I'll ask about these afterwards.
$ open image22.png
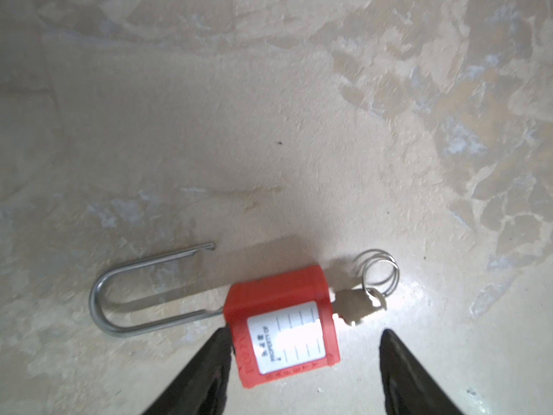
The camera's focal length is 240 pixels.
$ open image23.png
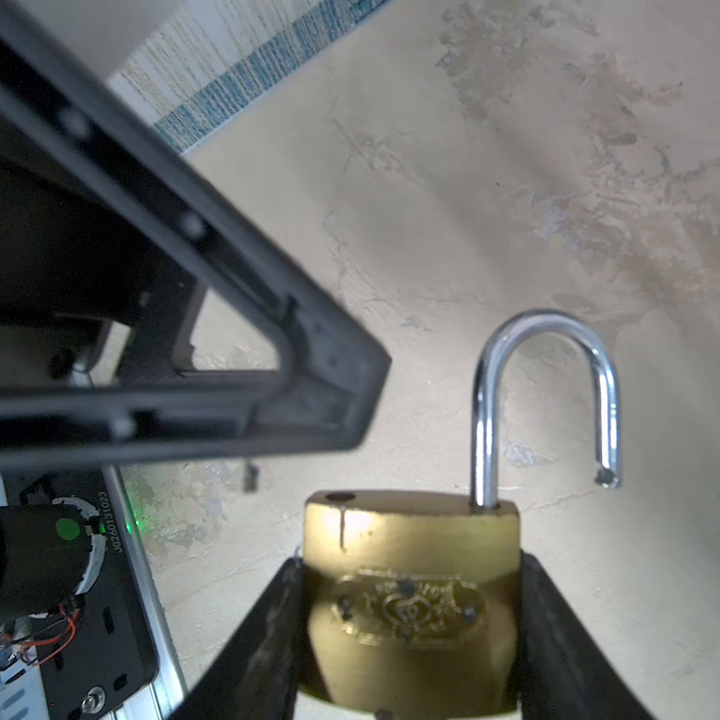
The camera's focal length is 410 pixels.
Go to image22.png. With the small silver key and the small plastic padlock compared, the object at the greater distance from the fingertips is the small silver key.
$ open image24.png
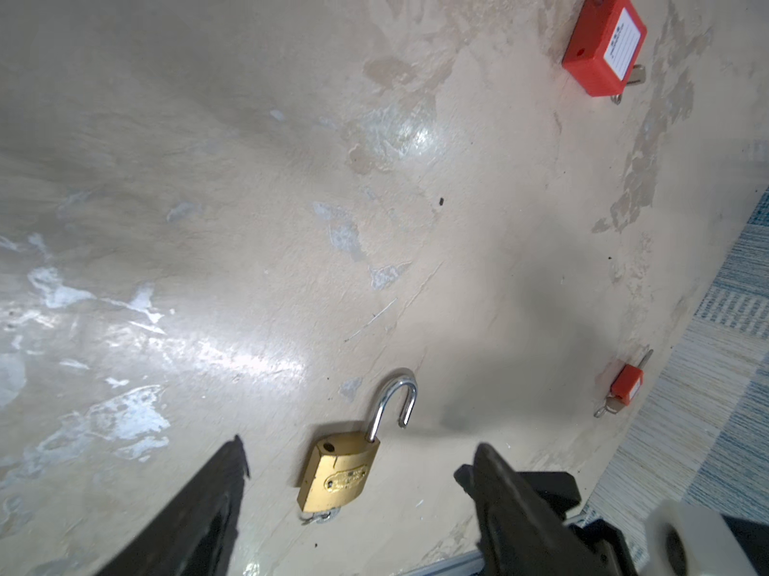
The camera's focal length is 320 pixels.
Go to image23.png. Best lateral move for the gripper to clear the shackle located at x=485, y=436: left.
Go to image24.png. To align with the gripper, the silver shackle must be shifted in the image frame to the left.
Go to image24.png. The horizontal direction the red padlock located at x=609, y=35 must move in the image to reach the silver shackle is left.
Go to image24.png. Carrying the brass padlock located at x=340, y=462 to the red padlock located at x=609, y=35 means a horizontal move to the right in the frame.
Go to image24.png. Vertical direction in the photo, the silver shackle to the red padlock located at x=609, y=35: up.
